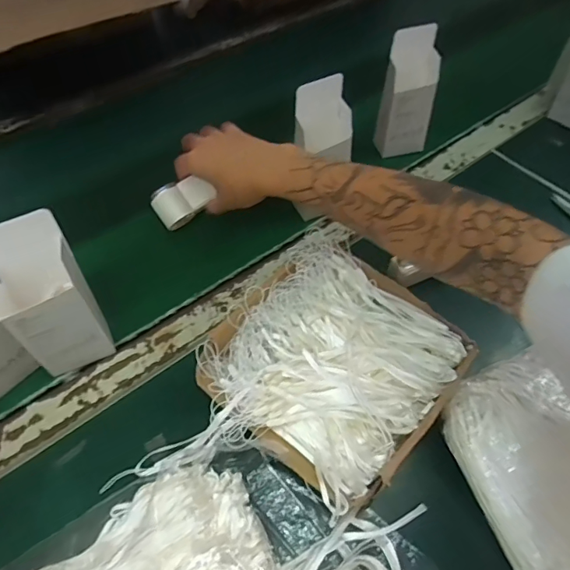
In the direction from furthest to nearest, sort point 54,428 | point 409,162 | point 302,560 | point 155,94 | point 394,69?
point 155,94 → point 409,162 → point 394,69 → point 54,428 → point 302,560

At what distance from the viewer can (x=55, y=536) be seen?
1.165ft

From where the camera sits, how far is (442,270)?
1.223ft

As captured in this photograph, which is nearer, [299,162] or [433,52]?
[299,162]

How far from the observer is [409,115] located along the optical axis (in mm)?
598

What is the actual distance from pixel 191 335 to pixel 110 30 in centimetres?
62.2

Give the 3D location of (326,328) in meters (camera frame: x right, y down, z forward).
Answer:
(0.040, 0.042, 0.445)

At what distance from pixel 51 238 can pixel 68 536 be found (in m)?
0.235

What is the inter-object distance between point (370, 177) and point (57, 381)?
0.354m

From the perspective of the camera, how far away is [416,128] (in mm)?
620

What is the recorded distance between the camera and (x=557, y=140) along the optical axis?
2.312 feet

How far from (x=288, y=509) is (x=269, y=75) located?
31.65 inches

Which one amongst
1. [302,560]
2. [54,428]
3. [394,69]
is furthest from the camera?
[394,69]

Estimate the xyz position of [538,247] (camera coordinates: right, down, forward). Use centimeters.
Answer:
(17.2, -2.6, 31.7)

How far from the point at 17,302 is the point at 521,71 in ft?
3.807

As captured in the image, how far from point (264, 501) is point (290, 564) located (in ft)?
0.168

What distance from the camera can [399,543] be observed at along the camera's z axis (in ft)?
1.233

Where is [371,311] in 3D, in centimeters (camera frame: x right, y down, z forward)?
(8.4, 2.6, 45.3)

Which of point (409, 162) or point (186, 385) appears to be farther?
point (409, 162)

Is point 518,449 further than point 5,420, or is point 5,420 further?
point 5,420

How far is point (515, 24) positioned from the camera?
3.509 feet

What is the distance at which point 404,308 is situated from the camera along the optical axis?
0.455 metres

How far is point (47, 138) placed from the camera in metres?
0.689
